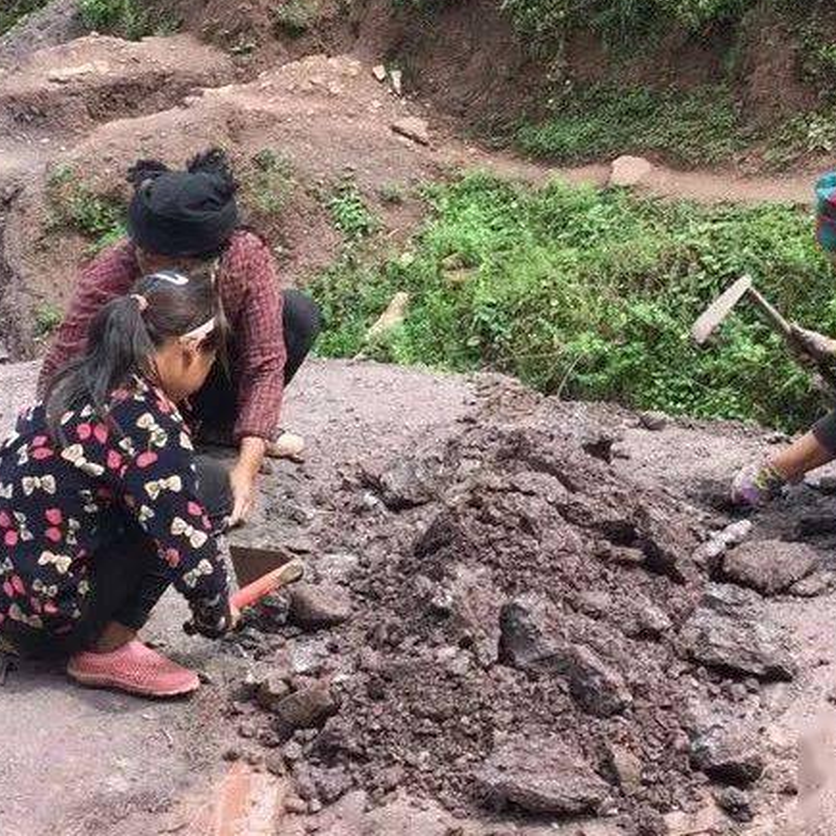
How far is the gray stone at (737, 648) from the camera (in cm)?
436.7
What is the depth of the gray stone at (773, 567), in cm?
484.0
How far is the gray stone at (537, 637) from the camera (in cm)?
419.1
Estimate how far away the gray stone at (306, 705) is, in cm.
415.6
